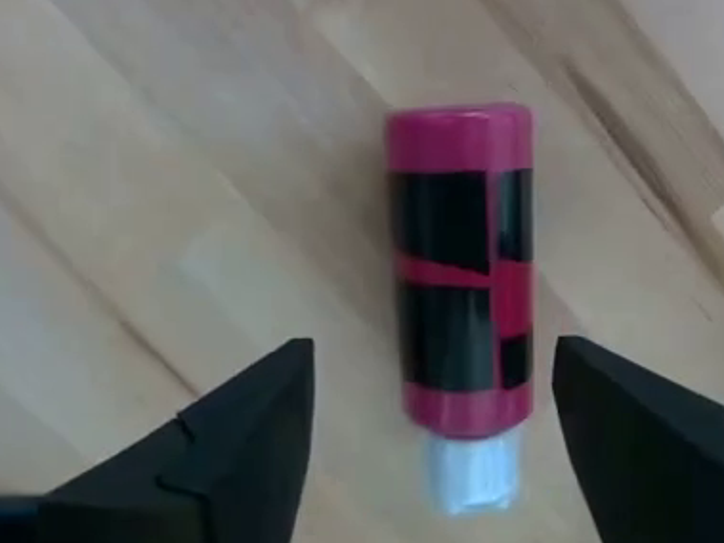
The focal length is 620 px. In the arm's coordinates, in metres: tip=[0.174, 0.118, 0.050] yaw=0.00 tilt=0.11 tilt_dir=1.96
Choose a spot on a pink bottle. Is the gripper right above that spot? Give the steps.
Pink bottle: at (461, 291)
Where the gripper would land: (443, 312)
Gap right in the image ≈ 0.004 m
Gap up in the image ≈ 0.005 m
Image right, in the arm's axes = (cos(yaw), sin(yaw)) = (cos(0.00), sin(0.00)) = (1.000, 0.000)
Image up, in the arm's axes = (-sin(yaw), cos(yaw)) = (0.000, 1.000)
Move = gap right · image right + gap up · image up = 0.004 · (1.000, 0.000) + 0.005 · (0.000, 1.000) = (0.004, 0.005) m
Goal = tip + move = (0.174, 0.118) + (0.004, 0.005) = (0.178, 0.123) m
Distance to move = √(0.004² + 0.005²) = 0.006 m
Lined up (within 0.02 m)? 0.006 < 0.02, so yes
